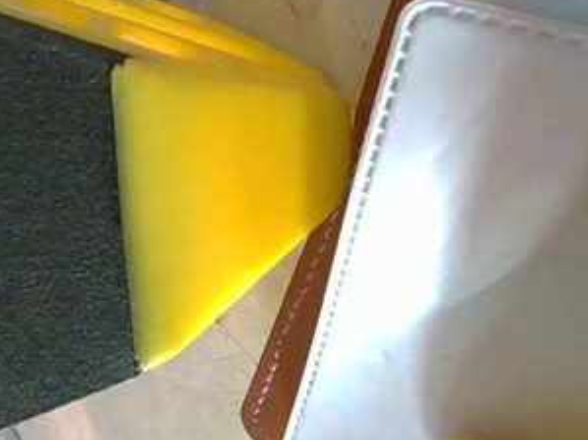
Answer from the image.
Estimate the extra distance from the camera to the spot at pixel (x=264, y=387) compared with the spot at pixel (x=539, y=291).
5.4 centimeters

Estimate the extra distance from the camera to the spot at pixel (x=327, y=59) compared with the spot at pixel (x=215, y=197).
3.2 centimeters

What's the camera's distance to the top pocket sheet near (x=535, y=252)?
8.1 centimeters

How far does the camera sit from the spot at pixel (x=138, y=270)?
8.3 centimeters

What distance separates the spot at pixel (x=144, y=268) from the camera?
8.3 centimeters

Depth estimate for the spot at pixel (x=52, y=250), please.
7.9 centimeters

